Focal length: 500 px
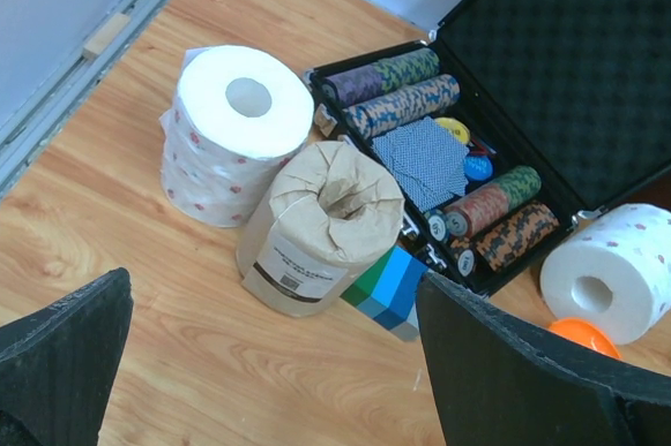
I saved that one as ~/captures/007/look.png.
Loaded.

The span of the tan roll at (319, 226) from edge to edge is ninety millimetres.
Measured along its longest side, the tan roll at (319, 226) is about one hundred forty-nine millimetres.
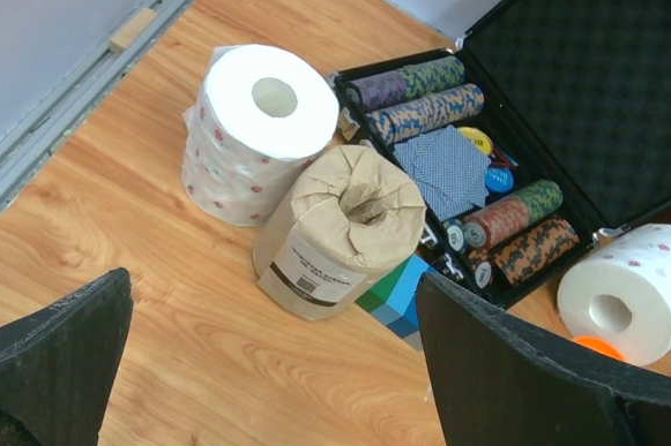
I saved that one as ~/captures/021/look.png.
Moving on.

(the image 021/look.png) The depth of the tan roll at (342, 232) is three hundred forty-five millimetres.
